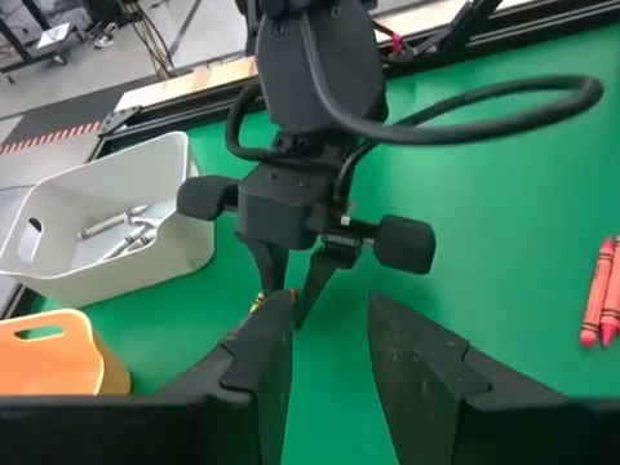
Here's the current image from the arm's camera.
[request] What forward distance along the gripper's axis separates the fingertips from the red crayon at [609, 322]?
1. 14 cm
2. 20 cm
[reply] 1
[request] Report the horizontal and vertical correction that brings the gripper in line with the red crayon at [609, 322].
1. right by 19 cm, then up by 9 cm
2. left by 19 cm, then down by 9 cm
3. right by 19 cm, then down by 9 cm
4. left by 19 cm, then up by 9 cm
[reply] 3
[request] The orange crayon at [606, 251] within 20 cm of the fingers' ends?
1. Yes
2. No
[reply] 2
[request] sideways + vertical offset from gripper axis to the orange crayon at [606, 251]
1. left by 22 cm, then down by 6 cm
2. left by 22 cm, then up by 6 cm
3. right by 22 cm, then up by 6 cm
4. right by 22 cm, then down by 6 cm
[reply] 4
